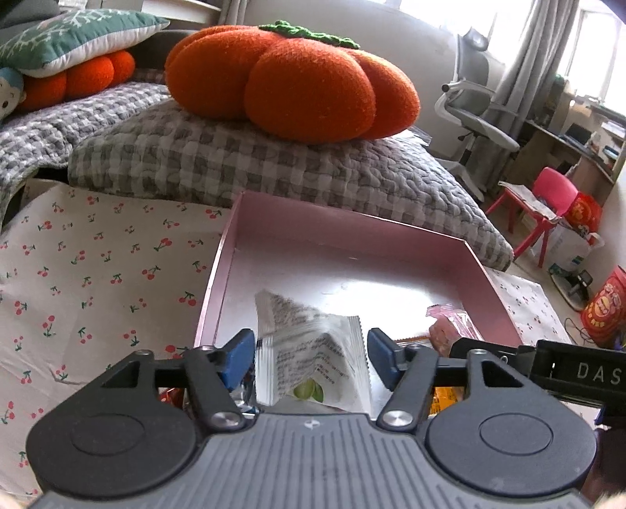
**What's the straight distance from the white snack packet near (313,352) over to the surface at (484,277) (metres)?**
about 0.212 metres

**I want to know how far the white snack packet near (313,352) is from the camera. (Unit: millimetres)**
about 154 millimetres

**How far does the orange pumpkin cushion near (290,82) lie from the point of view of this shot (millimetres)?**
about 244 millimetres

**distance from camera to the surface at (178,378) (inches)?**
about 3.3 inches

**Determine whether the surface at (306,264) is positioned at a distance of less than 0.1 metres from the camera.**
no

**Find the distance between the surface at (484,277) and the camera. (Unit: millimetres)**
about 263 millimetres

